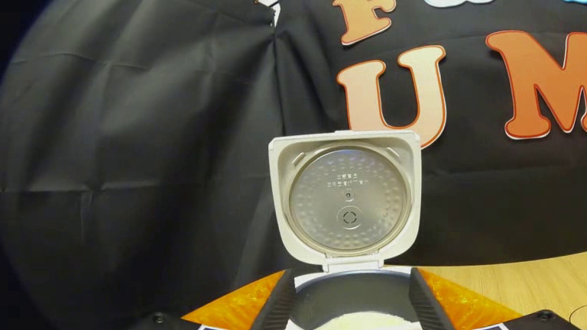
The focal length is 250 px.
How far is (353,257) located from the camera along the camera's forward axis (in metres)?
0.400

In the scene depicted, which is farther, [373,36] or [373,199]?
[373,36]

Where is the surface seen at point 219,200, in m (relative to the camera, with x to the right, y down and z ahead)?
(-0.233, 0.122, 0.733)

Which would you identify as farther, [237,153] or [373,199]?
[237,153]

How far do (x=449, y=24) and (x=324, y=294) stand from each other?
0.783 meters

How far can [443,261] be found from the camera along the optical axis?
0.545m

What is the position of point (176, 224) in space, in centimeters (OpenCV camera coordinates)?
(-34.2, 18.6, 62.4)

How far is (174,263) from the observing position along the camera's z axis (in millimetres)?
590

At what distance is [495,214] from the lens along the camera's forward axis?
0.445 metres

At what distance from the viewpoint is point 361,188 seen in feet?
1.258

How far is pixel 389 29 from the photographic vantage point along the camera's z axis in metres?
0.606

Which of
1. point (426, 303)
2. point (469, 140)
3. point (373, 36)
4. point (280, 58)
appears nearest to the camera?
point (426, 303)

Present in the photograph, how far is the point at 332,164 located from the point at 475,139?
14.94 inches

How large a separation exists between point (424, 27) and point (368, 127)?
38.6 centimetres

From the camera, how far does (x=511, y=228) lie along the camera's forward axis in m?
0.418

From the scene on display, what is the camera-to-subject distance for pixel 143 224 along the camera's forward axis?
0.557 metres

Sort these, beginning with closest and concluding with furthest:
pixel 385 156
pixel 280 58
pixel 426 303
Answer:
pixel 426 303, pixel 385 156, pixel 280 58

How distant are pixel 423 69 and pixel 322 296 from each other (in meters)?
0.636

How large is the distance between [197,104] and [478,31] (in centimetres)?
85.1

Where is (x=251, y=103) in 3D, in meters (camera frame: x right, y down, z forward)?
(-0.162, -0.256, 0.879)

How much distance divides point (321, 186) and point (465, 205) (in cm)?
40.1

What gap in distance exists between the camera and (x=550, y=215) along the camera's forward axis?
0.341m

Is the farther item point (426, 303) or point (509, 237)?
point (509, 237)
